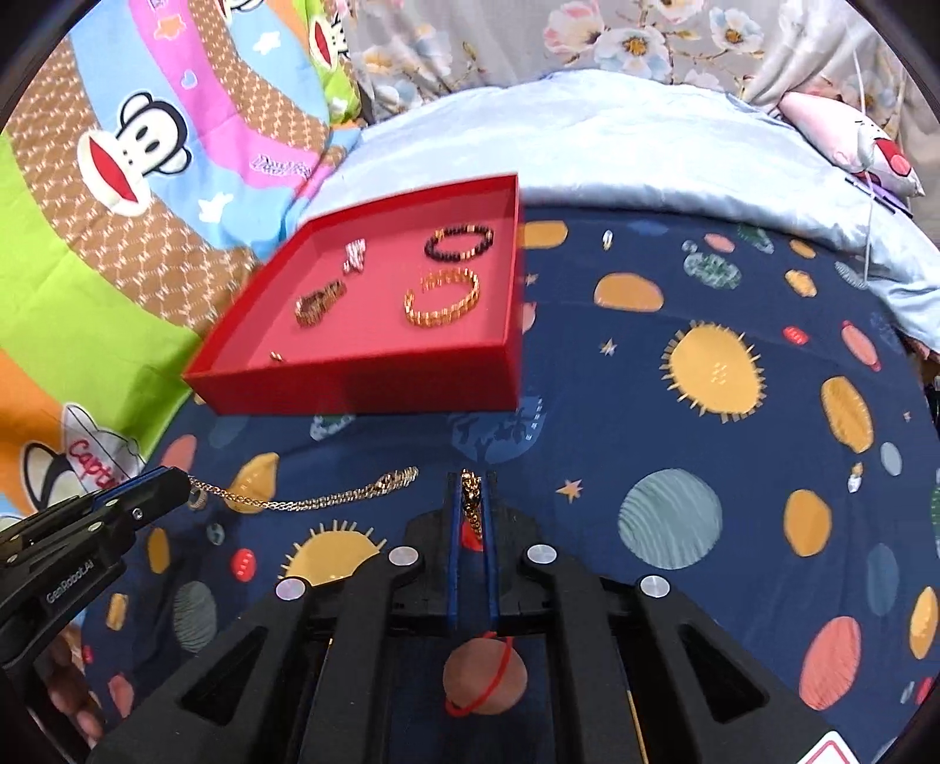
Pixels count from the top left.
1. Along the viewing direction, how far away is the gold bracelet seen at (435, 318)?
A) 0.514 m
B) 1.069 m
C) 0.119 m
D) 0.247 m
D) 0.247 m
